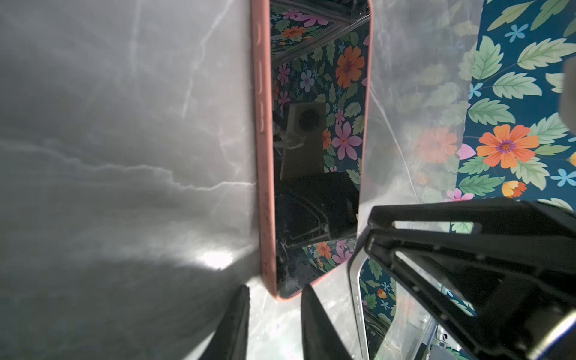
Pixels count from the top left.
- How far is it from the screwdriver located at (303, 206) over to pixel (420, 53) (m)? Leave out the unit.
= not visible
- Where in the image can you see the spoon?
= no spoon visible
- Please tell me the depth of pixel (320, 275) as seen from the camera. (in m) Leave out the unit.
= 0.119
